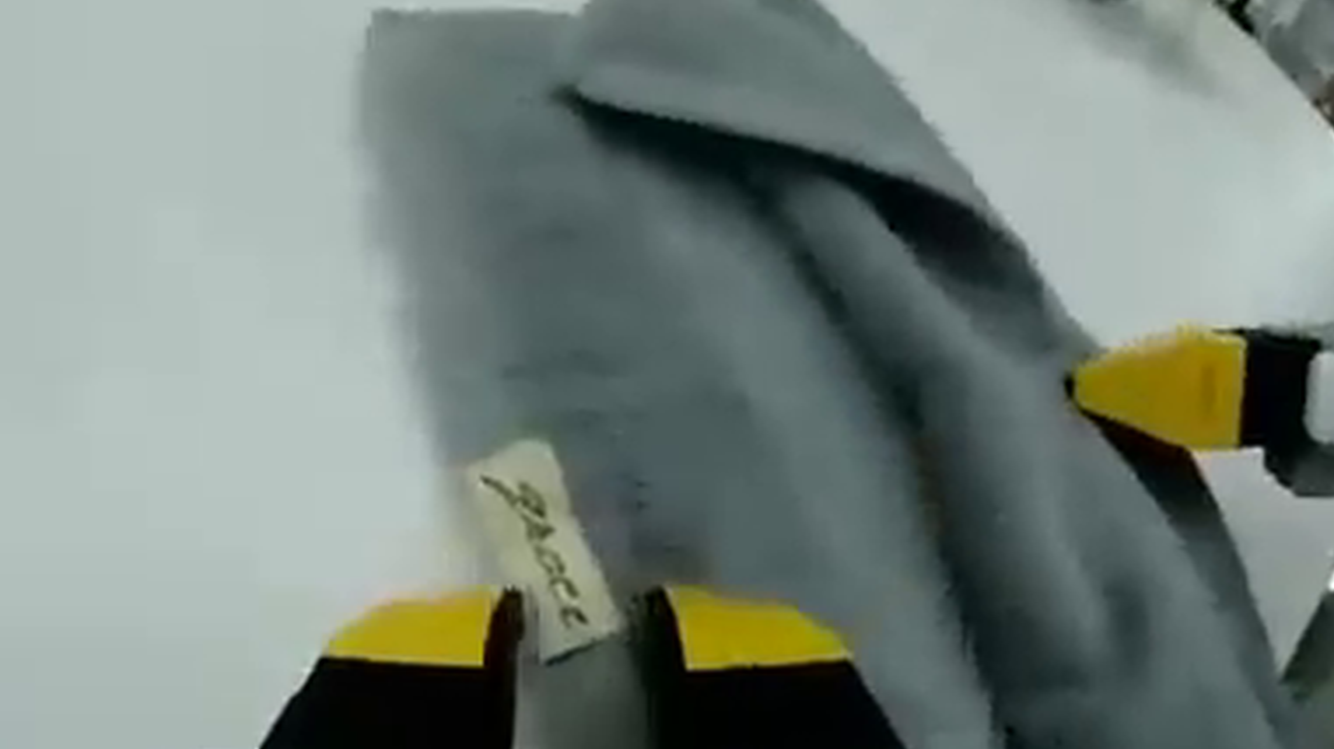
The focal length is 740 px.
Q1. What width must the gripper clear to close on the small label seen at column 519, row 495 in mm? Tell me briefly.
A1. My estimate is 15 mm.

Q2. Figure out whether the small label seen at column 519, row 495 or the grey towel seen at column 705, row 267 is nearer the camera. Tell me briefly.
A2. The small label, I think.

